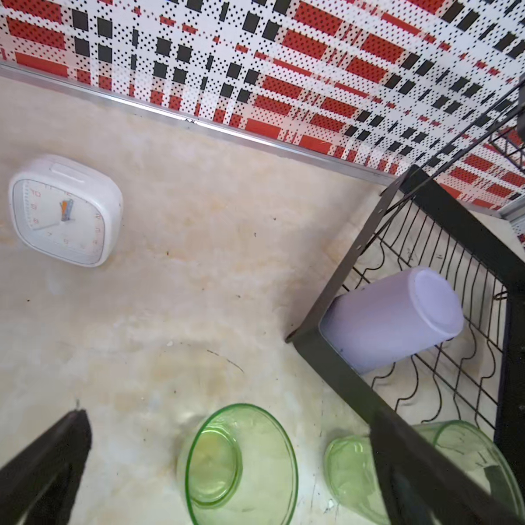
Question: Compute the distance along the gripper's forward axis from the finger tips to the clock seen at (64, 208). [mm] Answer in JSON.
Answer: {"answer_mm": 198}

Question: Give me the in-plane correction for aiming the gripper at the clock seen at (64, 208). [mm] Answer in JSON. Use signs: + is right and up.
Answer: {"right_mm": -145, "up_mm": 7}

